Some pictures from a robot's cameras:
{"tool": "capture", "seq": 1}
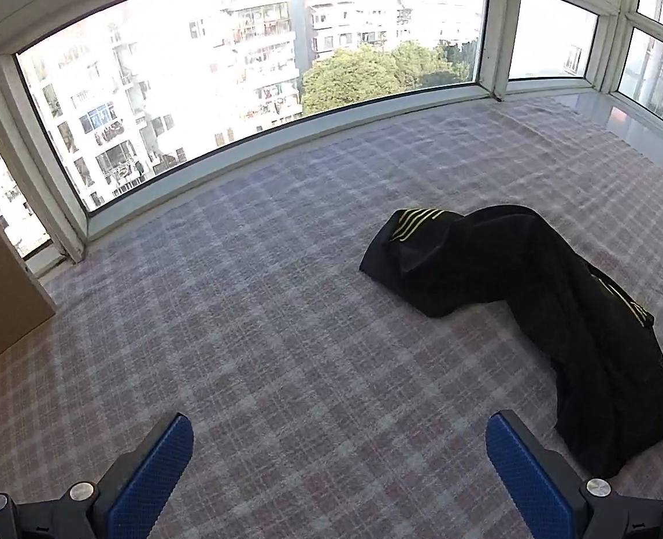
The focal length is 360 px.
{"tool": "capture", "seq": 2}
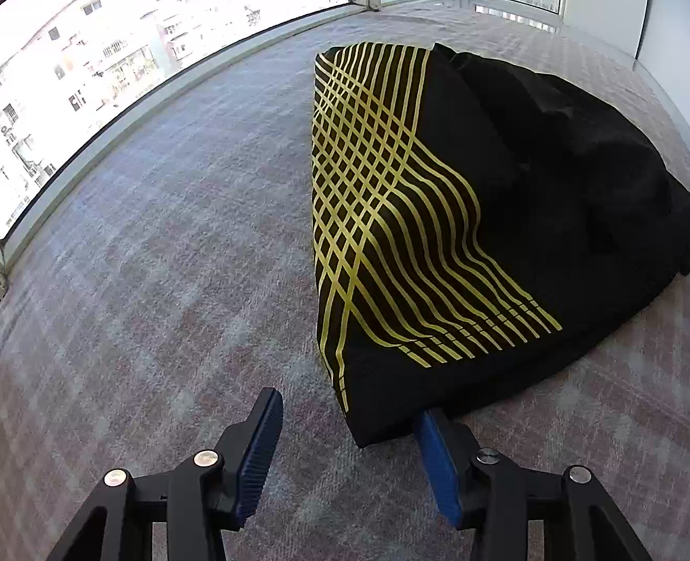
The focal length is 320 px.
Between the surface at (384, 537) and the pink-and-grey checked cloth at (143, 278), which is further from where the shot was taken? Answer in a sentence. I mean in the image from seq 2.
The pink-and-grey checked cloth at (143, 278) sits farther back.
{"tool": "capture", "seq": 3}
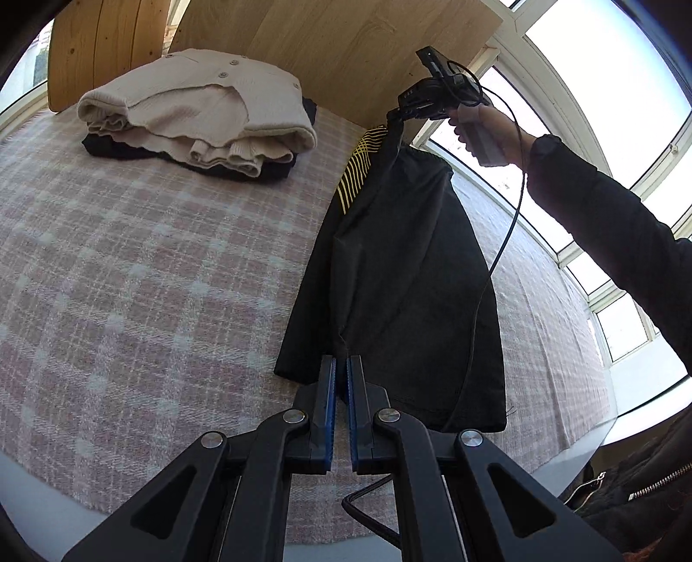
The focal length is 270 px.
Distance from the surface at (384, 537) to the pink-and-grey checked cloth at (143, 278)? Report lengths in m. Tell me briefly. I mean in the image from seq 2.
0.201 m
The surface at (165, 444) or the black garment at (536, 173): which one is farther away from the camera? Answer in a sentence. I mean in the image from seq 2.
The more distant is the black garment at (536, 173).
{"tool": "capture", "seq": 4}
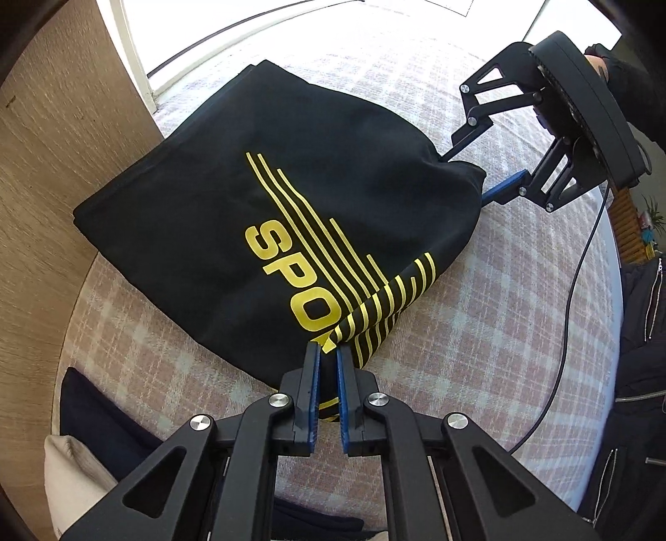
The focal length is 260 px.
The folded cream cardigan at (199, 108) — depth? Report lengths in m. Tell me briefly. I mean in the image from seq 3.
Somewhere near 0.178 m.
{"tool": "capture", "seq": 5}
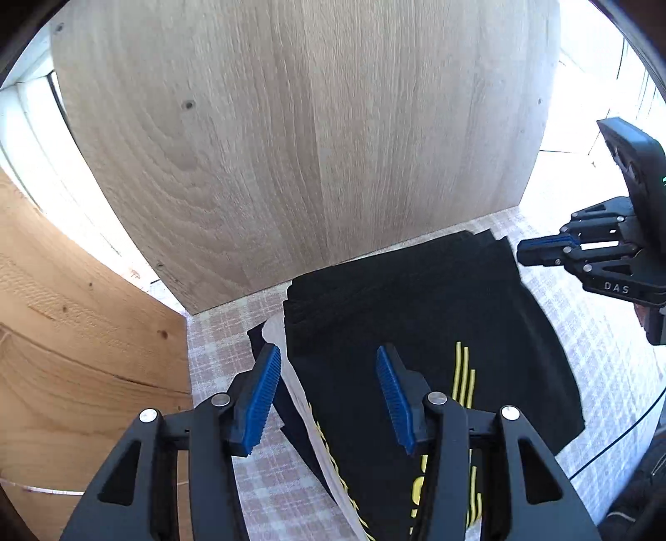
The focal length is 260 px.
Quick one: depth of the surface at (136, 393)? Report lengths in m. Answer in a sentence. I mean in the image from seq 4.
The depth is 0.141 m.
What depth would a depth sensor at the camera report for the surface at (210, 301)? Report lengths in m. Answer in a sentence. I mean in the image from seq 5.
The depth is 0.286 m.
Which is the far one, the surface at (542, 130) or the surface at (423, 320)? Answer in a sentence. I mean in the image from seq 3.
The surface at (542, 130) is deeper.
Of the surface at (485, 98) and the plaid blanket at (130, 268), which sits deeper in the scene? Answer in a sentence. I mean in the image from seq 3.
The surface at (485, 98) lies farther out.
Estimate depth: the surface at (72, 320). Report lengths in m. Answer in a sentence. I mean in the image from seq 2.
That's 0.175 m.
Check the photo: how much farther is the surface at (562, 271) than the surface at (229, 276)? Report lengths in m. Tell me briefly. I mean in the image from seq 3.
Around 0.668 m deeper.
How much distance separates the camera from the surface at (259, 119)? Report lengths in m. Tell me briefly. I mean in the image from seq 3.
0.186 m from the camera.
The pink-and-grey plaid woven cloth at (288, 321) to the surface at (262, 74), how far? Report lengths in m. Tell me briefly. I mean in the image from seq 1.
About 0.390 m apart.
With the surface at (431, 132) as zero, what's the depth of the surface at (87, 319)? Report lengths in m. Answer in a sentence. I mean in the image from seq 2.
It's 0.033 m farther away.
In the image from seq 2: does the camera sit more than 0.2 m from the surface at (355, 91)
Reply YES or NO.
NO
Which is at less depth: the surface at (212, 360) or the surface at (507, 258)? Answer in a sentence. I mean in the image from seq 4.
It's the surface at (212, 360).
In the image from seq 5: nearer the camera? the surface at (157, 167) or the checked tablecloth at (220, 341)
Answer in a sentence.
The surface at (157, 167) is closer.
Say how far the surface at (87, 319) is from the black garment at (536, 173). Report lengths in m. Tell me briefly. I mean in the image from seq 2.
approx 0.309 m
